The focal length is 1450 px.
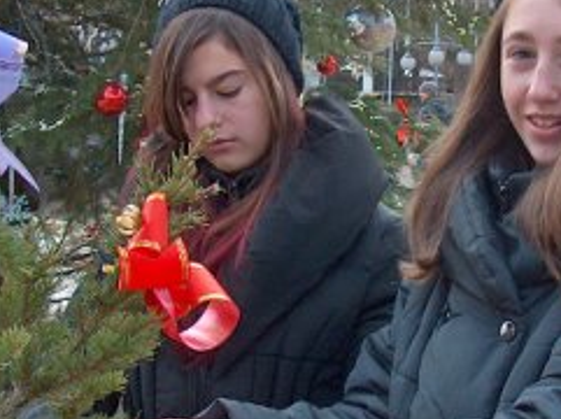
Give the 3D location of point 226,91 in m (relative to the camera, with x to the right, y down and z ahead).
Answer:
(-0.08, -0.18, 2.24)

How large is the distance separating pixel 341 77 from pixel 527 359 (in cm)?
370

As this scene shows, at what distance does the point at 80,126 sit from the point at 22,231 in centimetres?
354

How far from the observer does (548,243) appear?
1723 millimetres

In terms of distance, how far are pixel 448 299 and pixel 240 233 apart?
437mm

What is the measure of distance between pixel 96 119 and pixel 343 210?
9.64 ft

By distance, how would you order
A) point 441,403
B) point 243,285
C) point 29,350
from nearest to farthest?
point 29,350 < point 441,403 < point 243,285

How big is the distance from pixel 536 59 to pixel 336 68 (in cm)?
324

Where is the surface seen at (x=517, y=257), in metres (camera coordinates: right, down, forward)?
(0.29, 0.06, 1.76)

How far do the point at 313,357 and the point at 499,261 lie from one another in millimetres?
506

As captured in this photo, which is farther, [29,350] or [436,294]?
[436,294]

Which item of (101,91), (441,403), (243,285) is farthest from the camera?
(101,91)

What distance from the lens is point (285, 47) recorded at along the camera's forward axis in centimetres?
231

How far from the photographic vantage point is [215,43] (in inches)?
88.2

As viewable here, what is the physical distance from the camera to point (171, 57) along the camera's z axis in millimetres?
2268

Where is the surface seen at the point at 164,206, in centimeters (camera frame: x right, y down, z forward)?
(-12, 0, 147)

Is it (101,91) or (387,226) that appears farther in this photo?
(101,91)

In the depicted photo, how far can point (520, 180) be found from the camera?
1871 millimetres

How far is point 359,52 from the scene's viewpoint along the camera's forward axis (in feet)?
17.2

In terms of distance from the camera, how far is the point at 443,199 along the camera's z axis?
6.38 feet

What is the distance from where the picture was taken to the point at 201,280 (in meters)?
1.50

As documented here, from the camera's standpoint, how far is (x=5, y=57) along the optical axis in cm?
159

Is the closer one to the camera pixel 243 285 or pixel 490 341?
pixel 490 341
